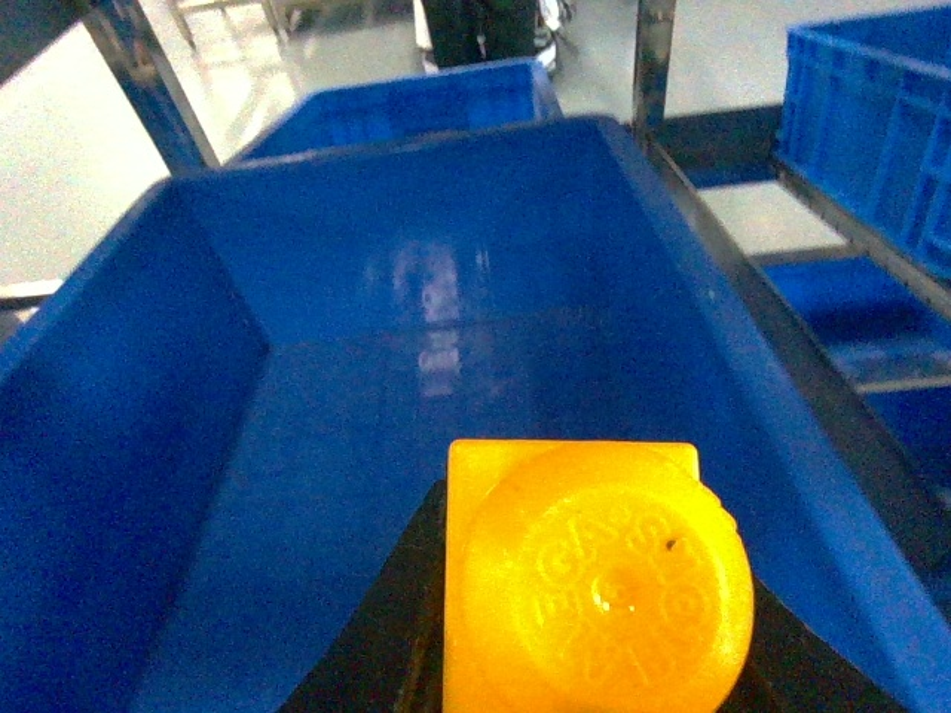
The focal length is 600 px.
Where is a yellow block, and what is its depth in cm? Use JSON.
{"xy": [599, 583], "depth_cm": 6.2}
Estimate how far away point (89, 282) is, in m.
0.356
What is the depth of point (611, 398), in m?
0.451
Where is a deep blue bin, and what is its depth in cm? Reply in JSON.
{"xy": [491, 95], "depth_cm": 81.8}
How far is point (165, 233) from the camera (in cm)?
43.8
